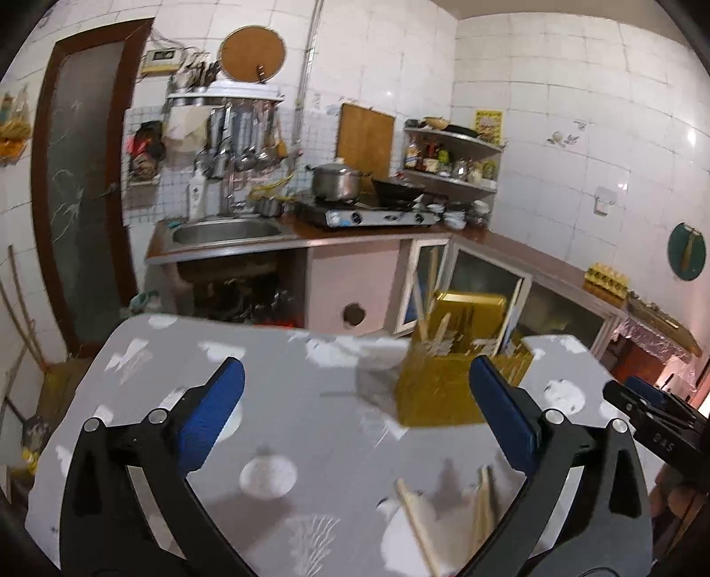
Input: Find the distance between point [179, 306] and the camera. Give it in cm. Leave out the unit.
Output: 130.1
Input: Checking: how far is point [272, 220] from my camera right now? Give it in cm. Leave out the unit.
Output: 122.4
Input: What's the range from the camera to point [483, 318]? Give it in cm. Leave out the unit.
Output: 34.1
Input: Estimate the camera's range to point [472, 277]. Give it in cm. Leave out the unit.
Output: 149.4
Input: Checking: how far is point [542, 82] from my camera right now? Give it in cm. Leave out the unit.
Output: 119.5
